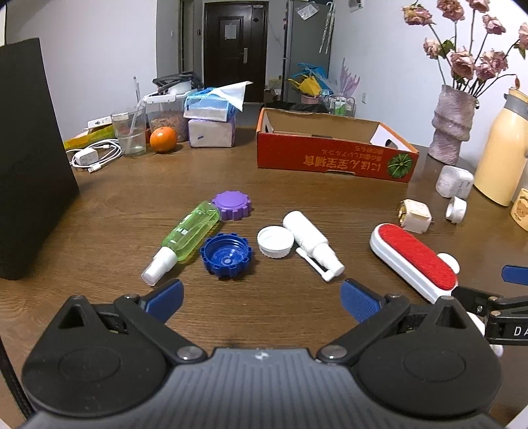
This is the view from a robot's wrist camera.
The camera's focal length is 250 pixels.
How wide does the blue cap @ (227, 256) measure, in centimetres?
5.3
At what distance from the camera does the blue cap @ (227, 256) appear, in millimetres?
271
